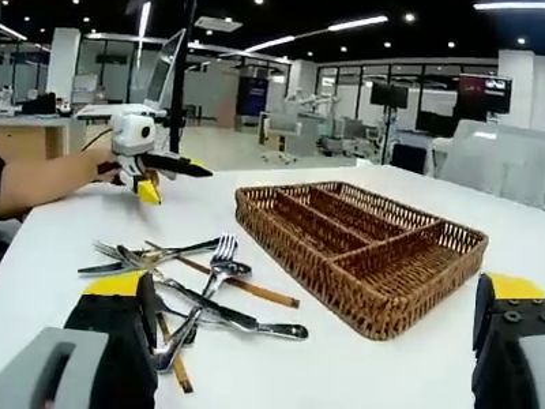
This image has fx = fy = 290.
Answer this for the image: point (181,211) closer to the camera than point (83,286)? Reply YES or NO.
NO
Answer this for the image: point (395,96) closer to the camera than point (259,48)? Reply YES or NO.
YES
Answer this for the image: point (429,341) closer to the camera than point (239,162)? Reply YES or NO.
YES
